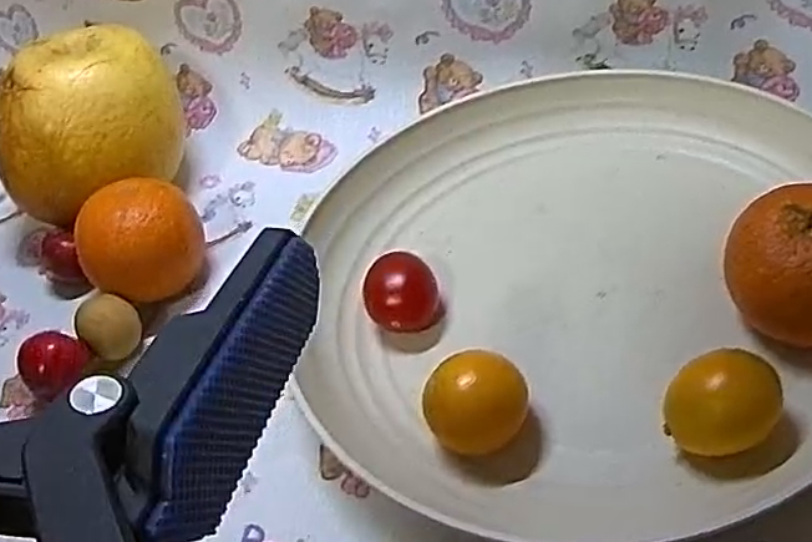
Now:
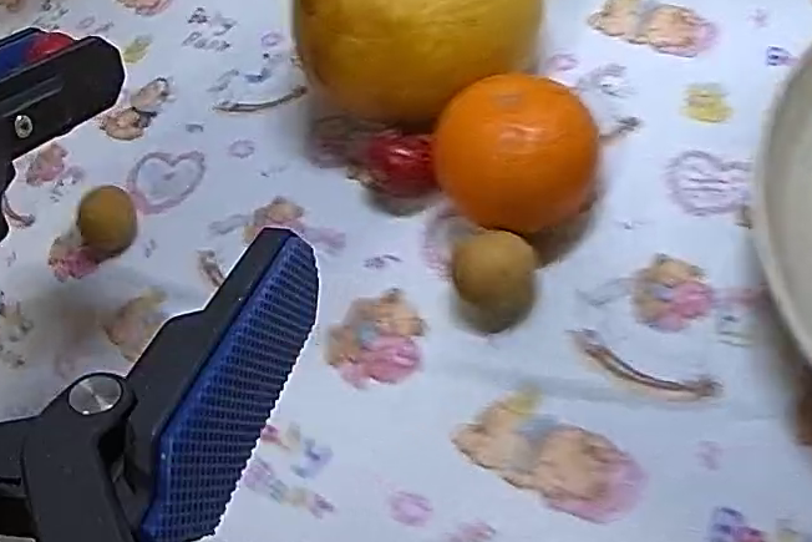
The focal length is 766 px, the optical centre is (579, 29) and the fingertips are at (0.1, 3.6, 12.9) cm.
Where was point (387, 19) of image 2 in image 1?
[42, 134]
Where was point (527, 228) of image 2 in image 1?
[137, 297]
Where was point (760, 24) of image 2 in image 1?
[372, 141]
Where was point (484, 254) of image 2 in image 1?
[94, 310]
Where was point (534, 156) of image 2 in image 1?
[137, 233]
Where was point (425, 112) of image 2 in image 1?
[74, 210]
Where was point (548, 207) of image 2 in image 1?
[153, 281]
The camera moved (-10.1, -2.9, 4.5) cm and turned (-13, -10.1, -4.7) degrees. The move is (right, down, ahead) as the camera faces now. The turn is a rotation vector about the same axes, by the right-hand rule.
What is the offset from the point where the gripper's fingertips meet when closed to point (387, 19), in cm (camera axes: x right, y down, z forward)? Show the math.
Same point in image 1: (42, 134)
Lens distortion: too large to triangulate
Estimated depth ≈ 22.3 cm
Right of the camera = (x - centre x) × depth / focal length = (387 - 579) × 22.3 / 766 = -5.6 cm
Down from the camera = (y - centre y) × depth / focal length = (19 - 29) × 22.3 / 766 = -0.3 cm
Offset = (right, down, depth) - fingertips = (-5.6, -0.3, 22.3) - (0.1, 3.6, 12.9) = (-5.7, -3.9, 9.4) cm
Would the fingertips close on that exact spot? no
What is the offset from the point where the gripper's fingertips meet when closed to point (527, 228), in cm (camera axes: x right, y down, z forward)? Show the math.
Same point in image 1: (137, 297)
Lens distortion: too large to triangulate
Estimated depth ≈ 21.4 cm
Right of the camera = (x - centre x) × depth / focal length = (527 - 579) × 21.4 / 766 = -1.5 cm
Down from the camera = (y - centre y) × depth / focal length = (228 - 29) × 21.4 / 766 = 5.6 cm
Offset = (right, down, depth) - fingertips = (-1.5, 5.6, 21.4) - (0.1, 3.6, 12.9) = (-1.6, 2.0, 8.5) cm
Would the fingertips close on that exact spot? no
